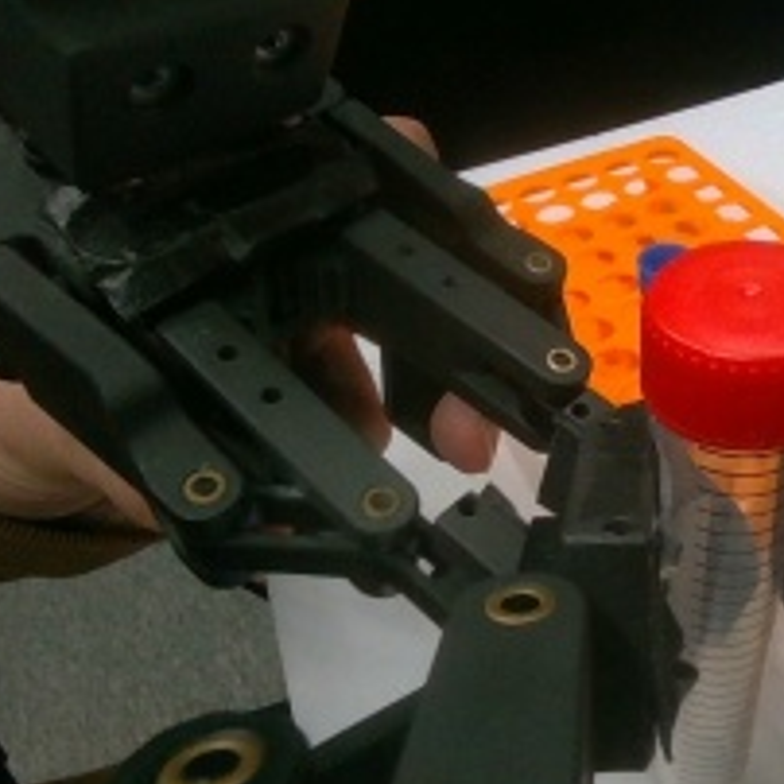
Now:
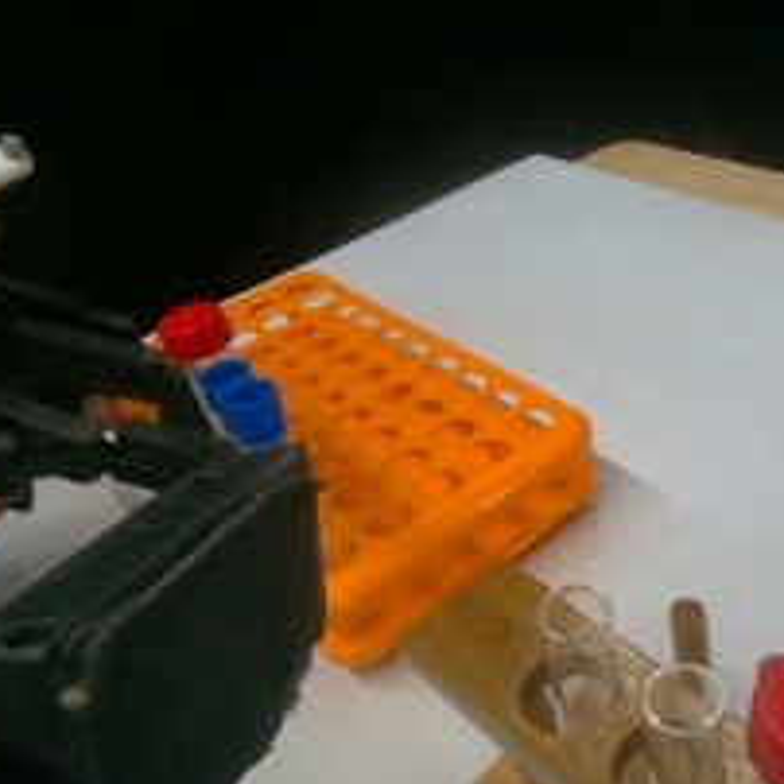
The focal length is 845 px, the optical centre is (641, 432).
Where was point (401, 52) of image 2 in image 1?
out of view
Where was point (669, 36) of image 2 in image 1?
out of view
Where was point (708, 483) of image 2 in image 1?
out of view
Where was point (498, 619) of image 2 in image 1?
out of view
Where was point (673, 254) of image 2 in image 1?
out of view
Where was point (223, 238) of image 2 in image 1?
[527, 70]
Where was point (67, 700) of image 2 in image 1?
on the gripper
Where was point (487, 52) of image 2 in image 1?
out of view
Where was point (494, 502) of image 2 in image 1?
out of view
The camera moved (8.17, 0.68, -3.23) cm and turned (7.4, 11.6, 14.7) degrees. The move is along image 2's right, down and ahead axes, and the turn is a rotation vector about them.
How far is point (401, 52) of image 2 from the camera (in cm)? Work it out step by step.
Match in image 1: out of view, so can't triangulate
Depth by eye ≈ 113.7 cm
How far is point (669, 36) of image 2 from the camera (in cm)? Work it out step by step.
Match in image 1: out of view, so can't triangulate
Depth by eye ≈ 158.3 cm
